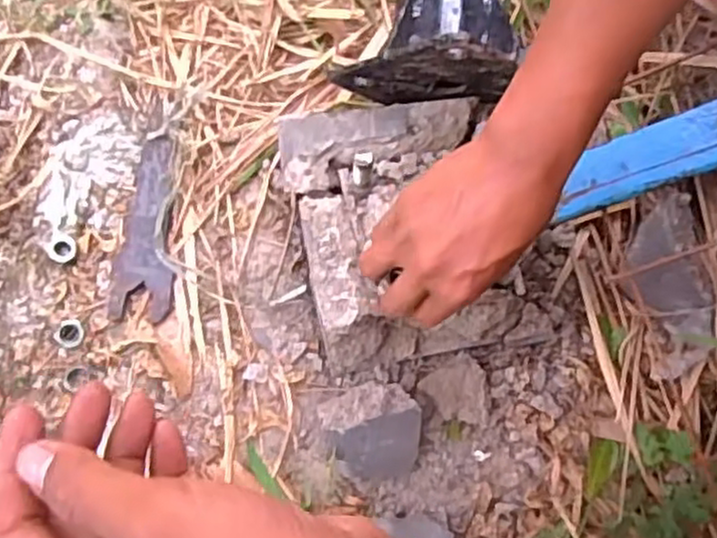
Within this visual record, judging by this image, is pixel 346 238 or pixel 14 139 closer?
pixel 346 238

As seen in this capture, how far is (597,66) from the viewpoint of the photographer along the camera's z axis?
37.9 centimetres

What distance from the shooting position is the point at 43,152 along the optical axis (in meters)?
0.676

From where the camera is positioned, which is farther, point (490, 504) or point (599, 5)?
point (490, 504)

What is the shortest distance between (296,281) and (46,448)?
44.1 cm

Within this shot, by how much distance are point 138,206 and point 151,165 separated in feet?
0.137

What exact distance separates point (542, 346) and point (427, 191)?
290 millimetres

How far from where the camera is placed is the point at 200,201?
0.685m

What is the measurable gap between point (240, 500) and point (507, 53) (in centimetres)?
44.4

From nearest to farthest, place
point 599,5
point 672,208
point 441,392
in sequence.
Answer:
point 599,5 < point 672,208 < point 441,392

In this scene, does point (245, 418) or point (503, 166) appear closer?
point (503, 166)

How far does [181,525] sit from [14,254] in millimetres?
540

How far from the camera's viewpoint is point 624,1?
0.362 metres

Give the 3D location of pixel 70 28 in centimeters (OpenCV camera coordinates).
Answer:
(-27.9, -23.3, 69.3)

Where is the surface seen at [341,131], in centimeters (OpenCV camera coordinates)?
(-1.4, -11.6, 60.6)

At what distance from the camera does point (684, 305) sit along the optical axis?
2.097 feet

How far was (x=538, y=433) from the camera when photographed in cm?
65.7

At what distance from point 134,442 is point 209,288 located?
0.386 metres

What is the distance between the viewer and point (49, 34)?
2.268 ft

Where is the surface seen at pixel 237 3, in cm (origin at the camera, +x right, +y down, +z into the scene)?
(-12.4, -27.2, 73.1)

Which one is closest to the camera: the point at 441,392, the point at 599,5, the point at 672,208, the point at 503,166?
the point at 599,5

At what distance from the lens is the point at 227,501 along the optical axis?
217mm

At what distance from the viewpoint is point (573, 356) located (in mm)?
672
